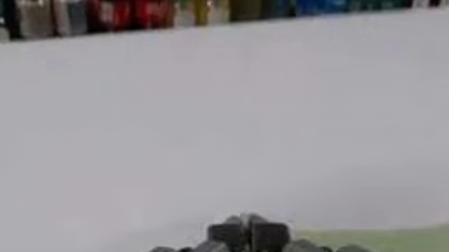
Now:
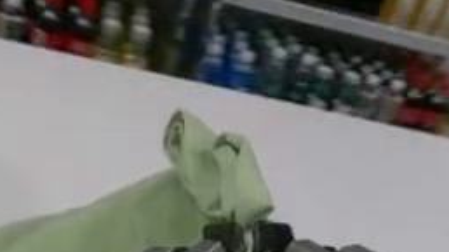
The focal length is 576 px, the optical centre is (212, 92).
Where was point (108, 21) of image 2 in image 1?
out of view
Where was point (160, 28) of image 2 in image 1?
out of view
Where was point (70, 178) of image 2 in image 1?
out of view
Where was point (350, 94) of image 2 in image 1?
out of view
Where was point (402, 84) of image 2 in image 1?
out of view
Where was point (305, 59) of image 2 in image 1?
out of view
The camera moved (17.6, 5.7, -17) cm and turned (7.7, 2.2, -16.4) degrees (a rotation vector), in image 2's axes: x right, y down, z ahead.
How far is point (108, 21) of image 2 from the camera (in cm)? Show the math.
In image 1: out of view, so can't triangulate
Estimated depth ≈ 132.7 cm
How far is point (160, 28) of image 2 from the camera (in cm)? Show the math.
In image 1: out of view, so can't triangulate
Estimated depth ≈ 136.6 cm
